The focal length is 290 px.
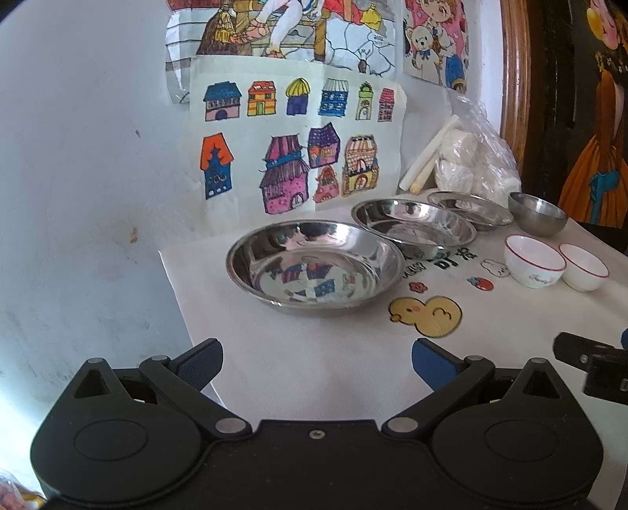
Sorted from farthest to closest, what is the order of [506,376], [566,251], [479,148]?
[479,148] → [566,251] → [506,376]

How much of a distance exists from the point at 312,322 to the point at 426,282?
5.26 inches

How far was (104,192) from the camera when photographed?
0.876 feet

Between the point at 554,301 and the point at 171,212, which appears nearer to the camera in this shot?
the point at 554,301

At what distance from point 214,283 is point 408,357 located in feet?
0.64

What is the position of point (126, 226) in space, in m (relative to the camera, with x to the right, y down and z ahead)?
(-0.231, -0.054, 0.301)

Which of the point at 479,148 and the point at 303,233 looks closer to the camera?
the point at 303,233

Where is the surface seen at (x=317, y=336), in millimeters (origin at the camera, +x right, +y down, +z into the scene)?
(1, 51, 227)

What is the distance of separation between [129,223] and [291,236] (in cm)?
20.2

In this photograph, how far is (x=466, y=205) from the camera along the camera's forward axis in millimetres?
493

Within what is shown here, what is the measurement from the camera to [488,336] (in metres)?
0.22

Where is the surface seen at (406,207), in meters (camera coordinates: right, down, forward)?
(0.136, -0.096, 0.423)

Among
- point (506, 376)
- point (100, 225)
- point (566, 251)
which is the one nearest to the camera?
point (506, 376)

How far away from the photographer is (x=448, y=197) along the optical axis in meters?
0.49

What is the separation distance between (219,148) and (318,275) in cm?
20.3

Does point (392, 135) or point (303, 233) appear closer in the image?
point (303, 233)

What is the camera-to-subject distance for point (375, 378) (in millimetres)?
190

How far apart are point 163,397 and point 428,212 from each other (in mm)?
425

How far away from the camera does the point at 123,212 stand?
0.29 m

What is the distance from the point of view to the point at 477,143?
0.49m

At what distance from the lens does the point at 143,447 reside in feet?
0.15

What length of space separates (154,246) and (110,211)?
7.6cm

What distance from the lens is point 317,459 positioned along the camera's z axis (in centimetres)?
4.9
